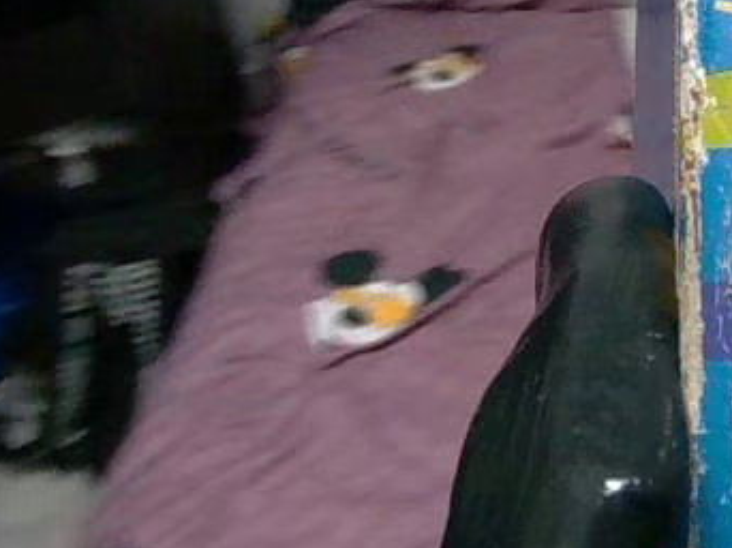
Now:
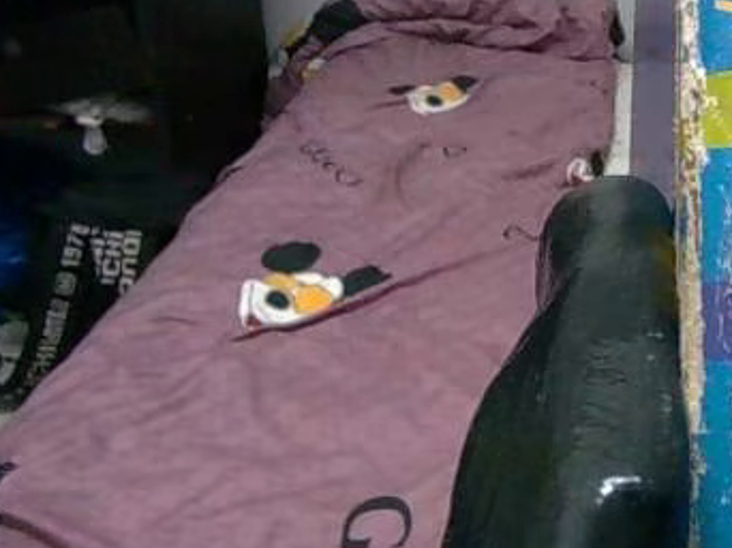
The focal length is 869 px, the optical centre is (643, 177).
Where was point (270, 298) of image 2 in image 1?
[343, 318]
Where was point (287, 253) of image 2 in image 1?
[343, 265]
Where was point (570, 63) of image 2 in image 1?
[571, 16]
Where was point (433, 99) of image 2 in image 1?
[441, 74]
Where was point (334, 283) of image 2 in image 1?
[406, 291]
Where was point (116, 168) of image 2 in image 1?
[107, 196]
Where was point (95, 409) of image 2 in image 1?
[198, 474]
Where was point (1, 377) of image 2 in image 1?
[18, 439]
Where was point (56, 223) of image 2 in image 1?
[60, 266]
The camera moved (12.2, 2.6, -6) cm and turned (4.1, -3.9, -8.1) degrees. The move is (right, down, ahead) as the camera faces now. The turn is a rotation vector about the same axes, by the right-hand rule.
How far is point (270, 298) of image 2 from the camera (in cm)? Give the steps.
Match in image 1: (343, 318)
Lens distortion: small
With the camera's turn undone = (343, 318) rotated by (-4.1, 3.9, 8.1) degrees = (383, 339)
Shift in x = 383 − 270 = 113 px
Pixels from centre = 383 − 643 = -260 px
Depth = (focal length × move right − pixels from centre × move ahead) / shift = (869 × 12.2 − (-260) × (-6)) / 113 = (10601.8 − 1560) / 113 = 9041.8 / 113 = 80.0 cm
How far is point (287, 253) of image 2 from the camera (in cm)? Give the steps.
Match in image 1: (343, 265)
Lens distortion: small
With the camera's turn undone = (343, 265) rotated by (-4.1, 3.9, 8.1) degrees = (392, 287)
Shift in x = 392 − 287 = 105 px
Pixels from centre = 392 − 643 = -251 px
Depth = (focal length × move right − pixels from centre × move ahead) / shift = (869 × 12.2 − (-251) × (-6)) / 105 = (10601.8 − 1506) / 105 = 9095.8 / 105 = 86.6 cm
